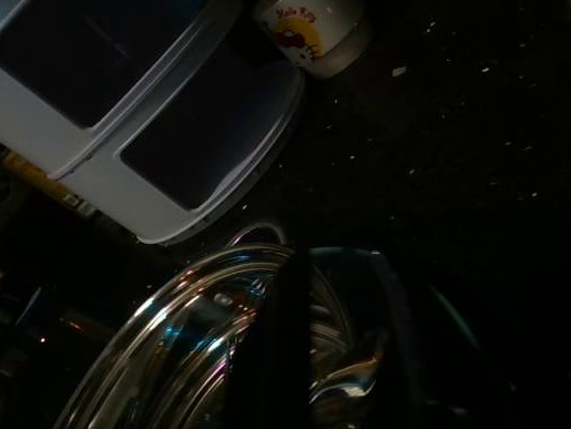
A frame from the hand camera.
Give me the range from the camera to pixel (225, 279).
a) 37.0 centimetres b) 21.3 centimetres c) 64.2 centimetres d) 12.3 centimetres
b)
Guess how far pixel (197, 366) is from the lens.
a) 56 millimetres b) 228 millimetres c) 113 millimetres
b)
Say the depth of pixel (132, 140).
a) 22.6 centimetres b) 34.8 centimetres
b)
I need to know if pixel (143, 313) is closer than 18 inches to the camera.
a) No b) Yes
b)
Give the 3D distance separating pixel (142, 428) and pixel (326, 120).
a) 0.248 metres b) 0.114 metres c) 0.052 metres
a)
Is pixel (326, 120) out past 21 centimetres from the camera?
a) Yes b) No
a)
